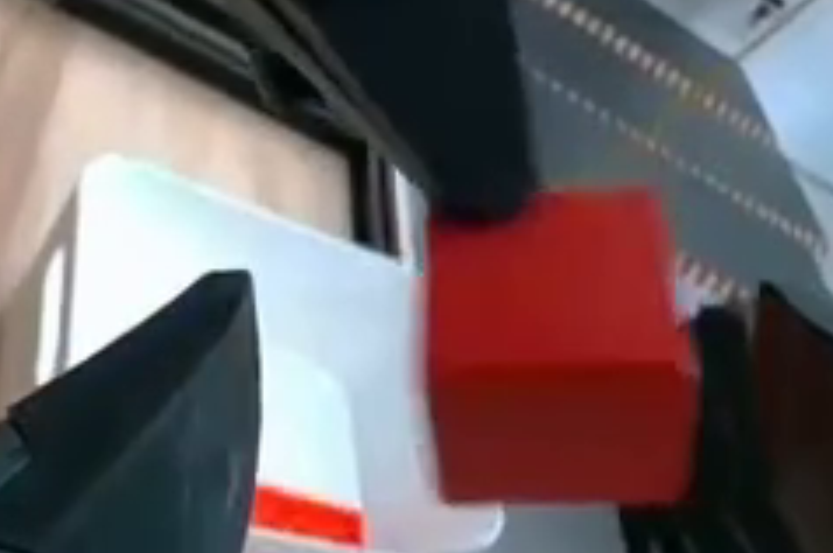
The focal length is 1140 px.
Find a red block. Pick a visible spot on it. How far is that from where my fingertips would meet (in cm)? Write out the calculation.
Where the fingertips would meet: pixel (522, 323), depth ≈ 10.9 cm
Red block: pixel (561, 369), depth ≈ 13.2 cm
Ahead = object depth - fingertip depth = 13.2 - 10.9 = 2.3 cm
Right of the fingertips ≈ 0.7 cm
Down from the fingertips ≈ 0.9 cm
Total distance = sqrt(ahead^2 + right^2 + down^2) = sqrt(2.3^2 + 0.7^2 + 0.9^2) = 2.6 cm
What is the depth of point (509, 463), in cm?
14.1
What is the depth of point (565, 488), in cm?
14.4
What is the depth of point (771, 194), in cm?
384.0
